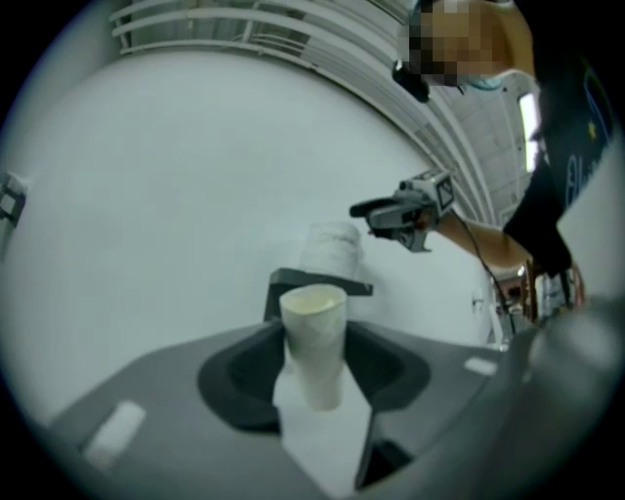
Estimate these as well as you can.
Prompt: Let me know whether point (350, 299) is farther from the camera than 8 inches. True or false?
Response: True.

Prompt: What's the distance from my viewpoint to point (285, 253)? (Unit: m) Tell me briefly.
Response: Looking through the camera, point (285, 253) is about 0.296 metres away.

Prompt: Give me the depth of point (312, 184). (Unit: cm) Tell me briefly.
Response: Relative to the camera, point (312, 184) sits at a depth of 38.2 centimetres.

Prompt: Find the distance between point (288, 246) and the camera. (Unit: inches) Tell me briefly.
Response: The range from the camera to point (288, 246) is 11.9 inches.

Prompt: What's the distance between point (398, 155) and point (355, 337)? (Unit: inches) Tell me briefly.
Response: Straight-line distance, point (398, 155) to point (355, 337): 43.1 inches.

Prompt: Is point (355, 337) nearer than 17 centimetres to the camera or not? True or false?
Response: True.

